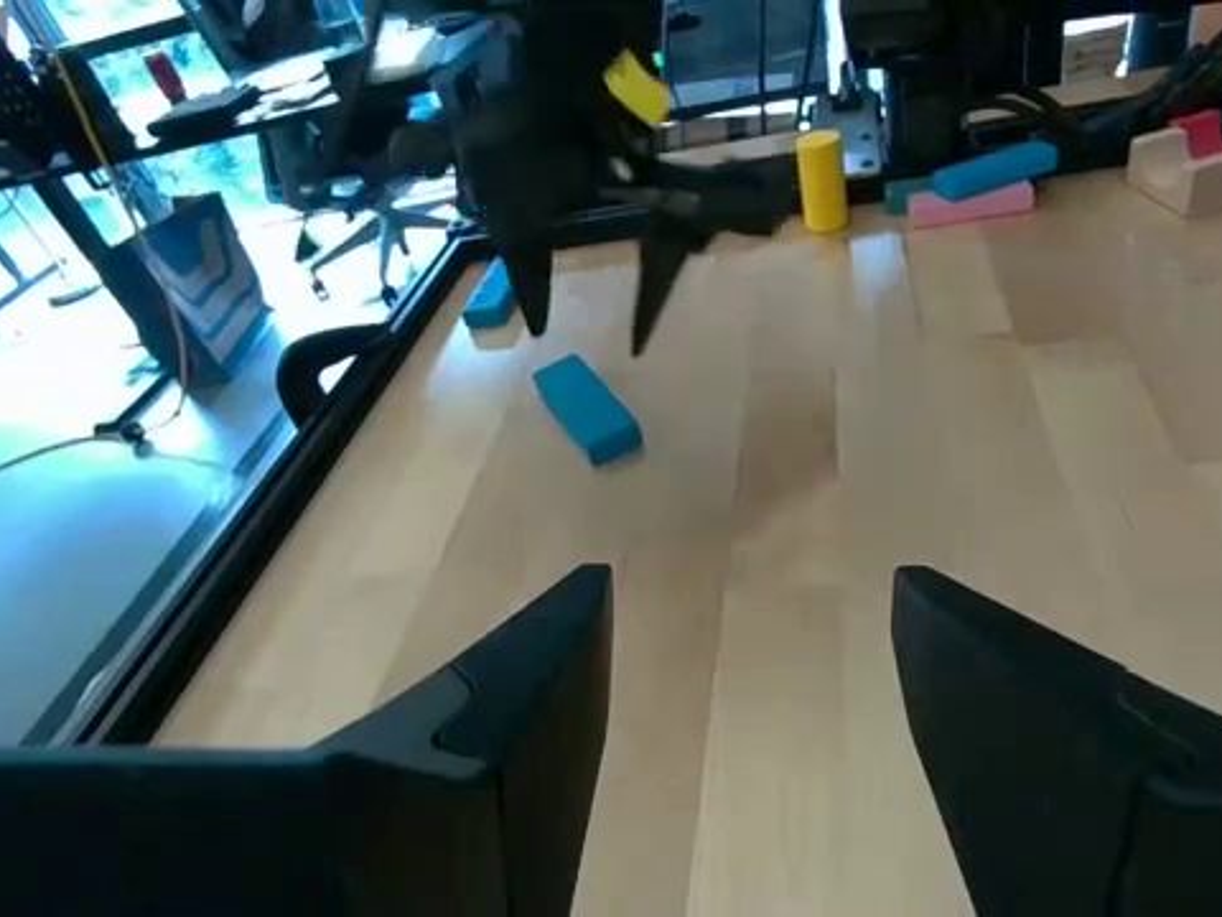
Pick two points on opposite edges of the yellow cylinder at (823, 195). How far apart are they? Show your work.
Actual span ≈ 6.5 cm
Endpoints: (818, 131), (826, 232)
Apparent span = √((826 - 818)² + (232 - 131)²) = 101 px
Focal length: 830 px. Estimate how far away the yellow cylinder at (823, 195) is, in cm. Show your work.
Distance from the camera = focal length · actual span / apparent span = 830 · 6.5 / 101 = 53.4 cm
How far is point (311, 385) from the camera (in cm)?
52.0
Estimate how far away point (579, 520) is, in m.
0.386
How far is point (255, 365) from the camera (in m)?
2.589
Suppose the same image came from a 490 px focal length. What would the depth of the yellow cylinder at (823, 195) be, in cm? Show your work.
Distance from the camera = focal length · actual span / apparent span = 490 · 6.5 / 101 = 31.5 cm
